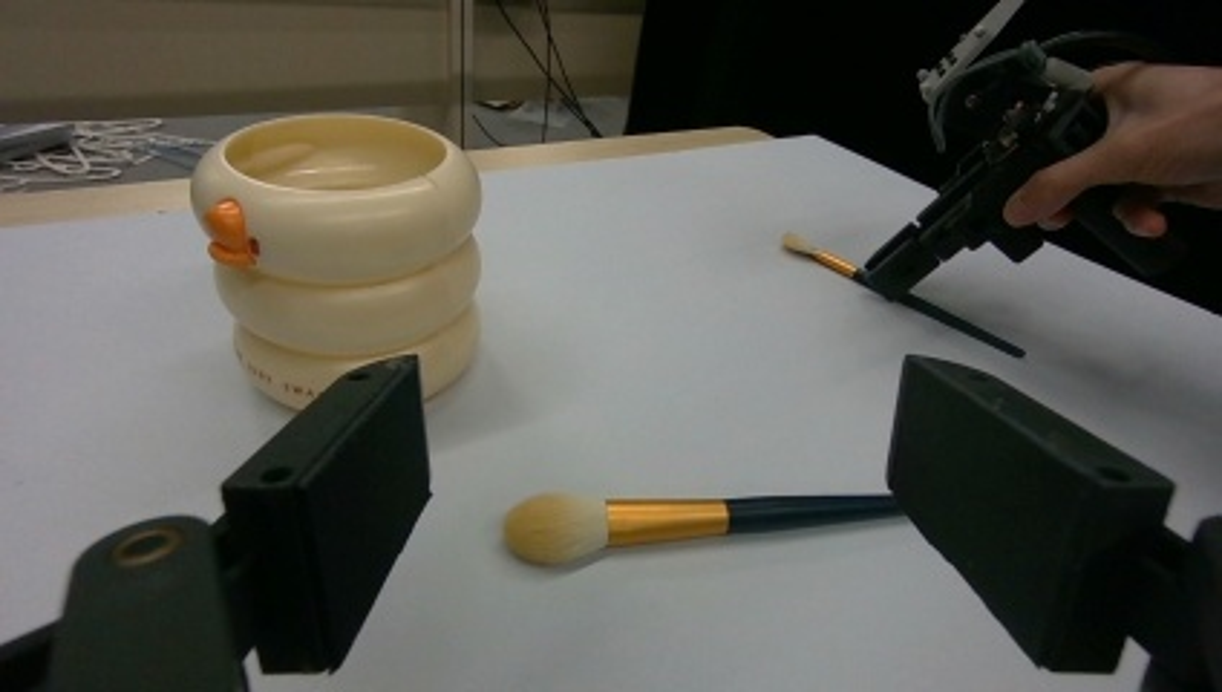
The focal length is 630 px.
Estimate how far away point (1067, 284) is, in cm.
45.8
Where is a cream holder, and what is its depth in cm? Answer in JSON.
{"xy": [332, 194], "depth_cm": 20.6}
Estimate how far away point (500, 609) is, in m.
0.20
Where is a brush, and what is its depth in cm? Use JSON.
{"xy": [563, 526], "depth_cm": 21.4}
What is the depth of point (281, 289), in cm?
21.9
